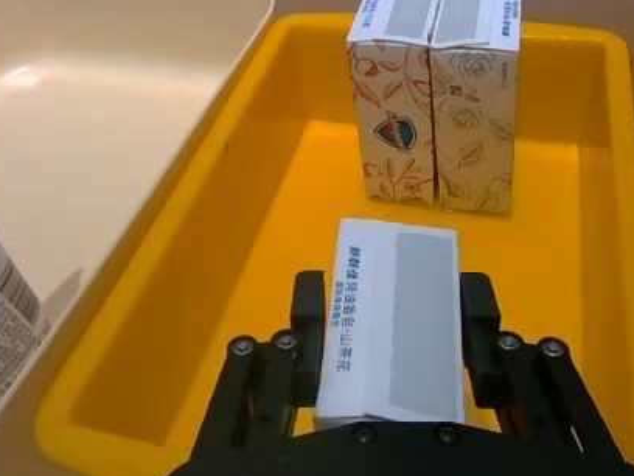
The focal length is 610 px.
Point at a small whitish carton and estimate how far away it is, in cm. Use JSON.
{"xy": [395, 327], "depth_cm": 15.2}
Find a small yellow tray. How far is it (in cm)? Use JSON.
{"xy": [190, 283], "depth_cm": 24.6}
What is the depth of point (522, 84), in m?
0.321
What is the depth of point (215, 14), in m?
0.383
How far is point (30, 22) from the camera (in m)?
0.426
